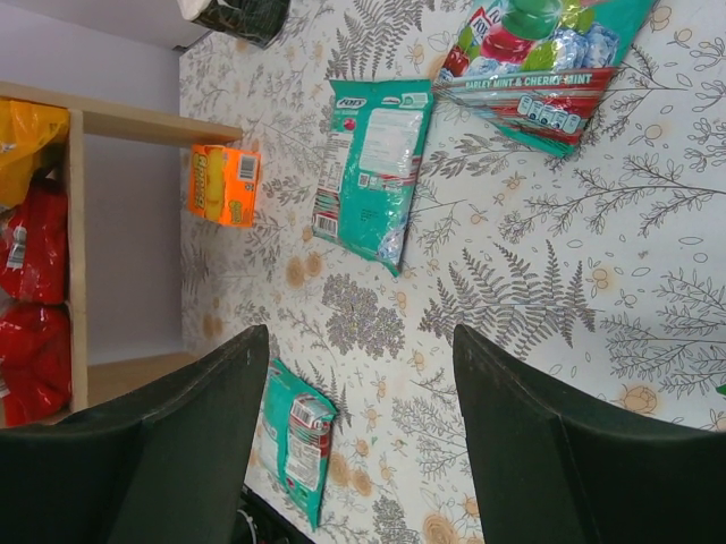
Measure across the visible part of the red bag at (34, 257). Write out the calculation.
Physical size ≈ 13.8 cm
Edges: (34, 183), (34, 302)
Size in the image = 302 - 183 = 119 px
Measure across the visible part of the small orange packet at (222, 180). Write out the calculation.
Physical size ≈ 10.3 cm
Edges: (217, 222), (227, 147)
Size in the image = √((227 - 217)² + (222 - 147)²) = 76 px
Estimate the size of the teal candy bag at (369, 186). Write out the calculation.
Physical size ≈ 16.4 cm
Edges: (360, 255), (383, 82)
Size in the image = √((383 - 360)² + (255 - 82)²) = 175 px
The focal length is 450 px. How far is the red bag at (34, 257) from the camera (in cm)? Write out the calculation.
Depth = focal length × physical size / size in the image = 450 × 13.8 / 119 = 52.2 cm
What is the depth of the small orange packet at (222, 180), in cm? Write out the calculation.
Depth = focal length × physical size / size in the image = 450 × 10.3 / 76 = 61.0 cm
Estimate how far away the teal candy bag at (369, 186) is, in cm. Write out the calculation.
Depth = focal length × physical size / size in the image = 450 × 16.4 / 175 = 42.2 cm
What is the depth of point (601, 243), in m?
0.30
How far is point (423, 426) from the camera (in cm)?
41.6
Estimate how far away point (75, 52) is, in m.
0.73
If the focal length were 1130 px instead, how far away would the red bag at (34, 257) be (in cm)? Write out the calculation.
Depth = focal length × physical size / size in the image = 1130 × 13.8 / 119 = 131.0 cm
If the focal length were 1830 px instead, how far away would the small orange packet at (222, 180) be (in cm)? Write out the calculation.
Depth = focal length × physical size / size in the image = 1830 × 10.3 / 76 = 248.0 cm
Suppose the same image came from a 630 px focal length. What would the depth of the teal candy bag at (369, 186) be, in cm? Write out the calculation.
Depth = focal length × physical size / size in the image = 630 × 16.4 / 175 = 59.0 cm
